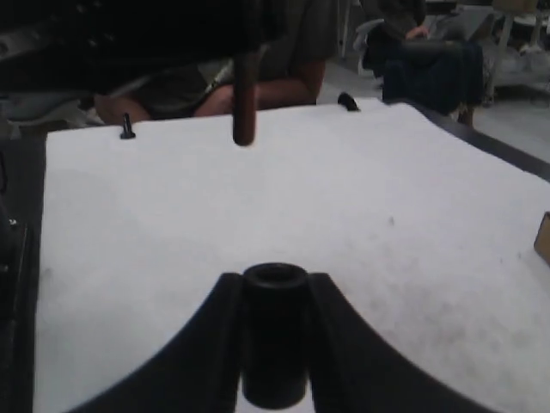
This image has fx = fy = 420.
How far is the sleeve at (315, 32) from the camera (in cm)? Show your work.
Actual size ≈ 7.8 cm
Opposite edges: (298, 32), (337, 32)
Size in pixels = 337 − 298 = 39 px
Depth = focal length × actual size ÷ size in pixels = 420 × 7.8 ÷ 39 = 84.0 cm
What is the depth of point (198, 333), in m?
0.084
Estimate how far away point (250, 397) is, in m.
0.112
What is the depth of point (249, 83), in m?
0.168
